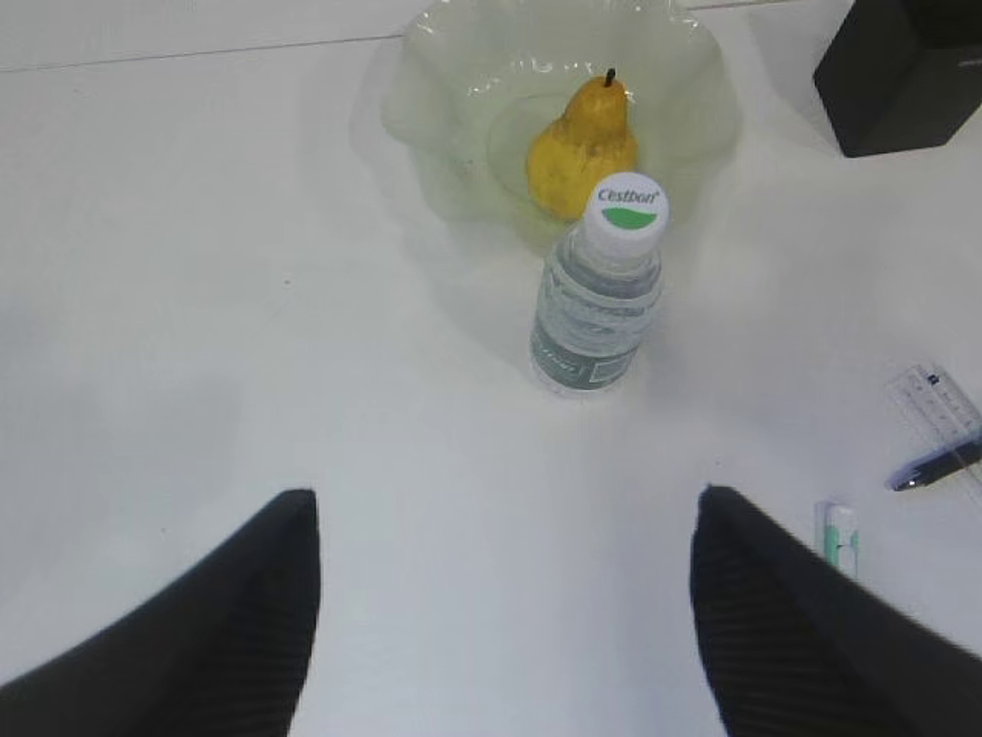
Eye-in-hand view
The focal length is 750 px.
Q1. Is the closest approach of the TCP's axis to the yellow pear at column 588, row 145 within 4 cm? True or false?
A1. False.

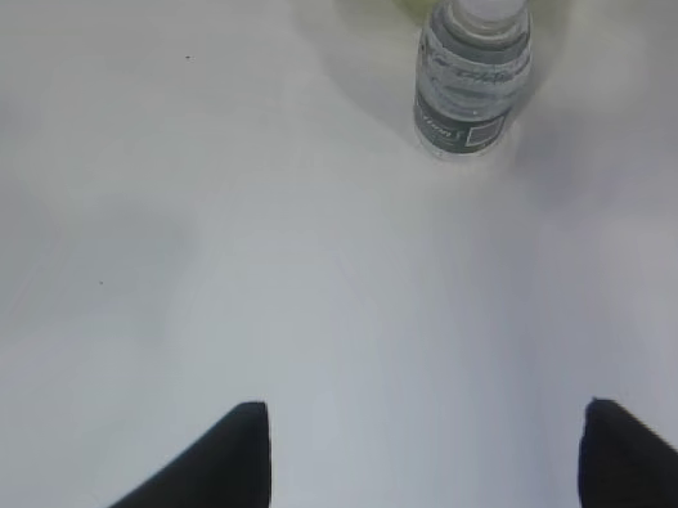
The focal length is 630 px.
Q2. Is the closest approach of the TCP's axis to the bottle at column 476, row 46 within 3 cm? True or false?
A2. False.

